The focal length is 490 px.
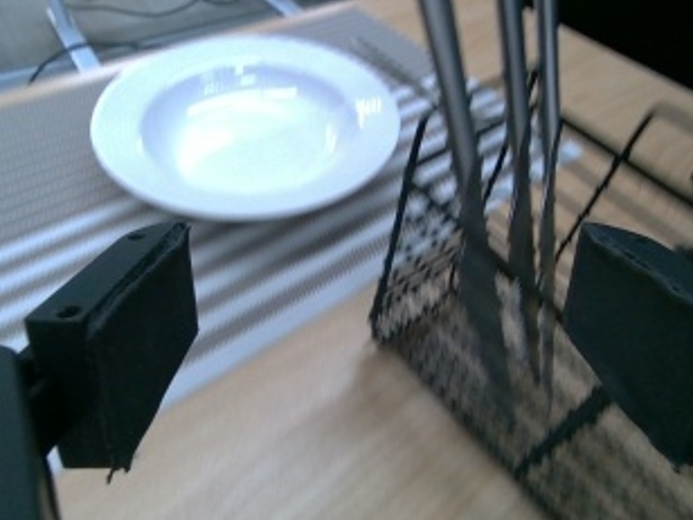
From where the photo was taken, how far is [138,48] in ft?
5.272

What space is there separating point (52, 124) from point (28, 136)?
19 millimetres

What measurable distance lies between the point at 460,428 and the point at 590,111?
326mm

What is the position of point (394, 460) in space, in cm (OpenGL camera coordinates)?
(2.3, -9.4, -23.0)

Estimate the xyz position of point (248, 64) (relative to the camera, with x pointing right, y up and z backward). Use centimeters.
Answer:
(-7.8, 15.7, -39.1)

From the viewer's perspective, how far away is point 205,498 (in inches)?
8.50

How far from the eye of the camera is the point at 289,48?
1.323 feet

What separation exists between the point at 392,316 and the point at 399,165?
0.137 metres

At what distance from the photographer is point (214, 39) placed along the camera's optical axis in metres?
0.404

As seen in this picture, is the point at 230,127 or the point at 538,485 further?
the point at 230,127

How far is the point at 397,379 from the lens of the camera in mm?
256

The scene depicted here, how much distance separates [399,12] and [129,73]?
0.992 ft

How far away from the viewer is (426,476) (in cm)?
22.6

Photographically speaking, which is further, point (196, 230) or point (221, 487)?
point (196, 230)

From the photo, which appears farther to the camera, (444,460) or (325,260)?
(325,260)

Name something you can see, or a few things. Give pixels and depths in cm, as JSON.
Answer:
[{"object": "glossy white ceramic plate", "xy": [246, 122], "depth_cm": 37.8}]

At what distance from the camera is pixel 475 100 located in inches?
16.91

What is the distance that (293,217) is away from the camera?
32.7 cm
